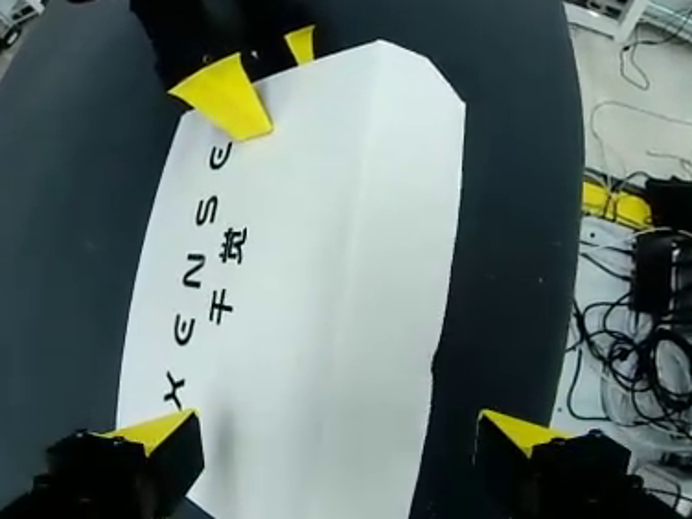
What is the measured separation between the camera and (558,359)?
184mm

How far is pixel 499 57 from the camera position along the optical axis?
225 mm

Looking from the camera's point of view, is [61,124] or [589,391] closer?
[61,124]

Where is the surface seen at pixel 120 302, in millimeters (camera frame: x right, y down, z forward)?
(-154, 28, 232)

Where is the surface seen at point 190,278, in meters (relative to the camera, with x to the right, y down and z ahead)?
(-0.066, 0.008, 0.156)

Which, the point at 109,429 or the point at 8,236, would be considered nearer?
the point at 109,429

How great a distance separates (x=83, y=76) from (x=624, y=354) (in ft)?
3.583

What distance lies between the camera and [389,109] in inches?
4.91

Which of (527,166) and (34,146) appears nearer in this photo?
(527,166)

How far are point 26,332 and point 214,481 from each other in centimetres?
25.9

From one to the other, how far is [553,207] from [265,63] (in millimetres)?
172

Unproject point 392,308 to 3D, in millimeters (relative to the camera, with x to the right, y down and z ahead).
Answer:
(15, 15, 119)

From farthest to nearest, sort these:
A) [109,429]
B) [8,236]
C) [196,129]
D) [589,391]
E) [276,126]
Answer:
[589,391]
[8,236]
[109,429]
[196,129]
[276,126]

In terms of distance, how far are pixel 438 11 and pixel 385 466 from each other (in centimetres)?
28.8

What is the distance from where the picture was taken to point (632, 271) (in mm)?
776

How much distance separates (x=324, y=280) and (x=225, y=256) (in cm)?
5.0

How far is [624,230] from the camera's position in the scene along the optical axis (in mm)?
818

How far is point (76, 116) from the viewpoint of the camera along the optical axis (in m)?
0.284

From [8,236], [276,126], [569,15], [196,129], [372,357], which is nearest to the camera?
[372,357]

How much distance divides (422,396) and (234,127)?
0.123m

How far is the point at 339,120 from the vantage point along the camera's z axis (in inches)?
5.04

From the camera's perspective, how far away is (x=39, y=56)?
0.338 m

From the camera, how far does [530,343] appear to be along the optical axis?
188 mm
